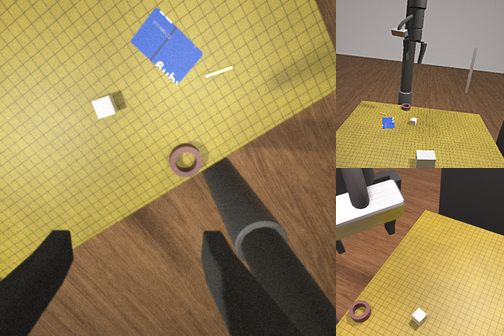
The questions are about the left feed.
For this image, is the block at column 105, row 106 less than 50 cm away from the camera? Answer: Yes
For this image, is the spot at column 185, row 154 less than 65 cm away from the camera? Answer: Yes
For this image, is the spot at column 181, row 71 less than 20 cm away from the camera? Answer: No
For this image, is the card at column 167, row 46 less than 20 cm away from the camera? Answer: No
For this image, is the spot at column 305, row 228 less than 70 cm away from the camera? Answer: No
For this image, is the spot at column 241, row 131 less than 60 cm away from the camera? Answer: Yes
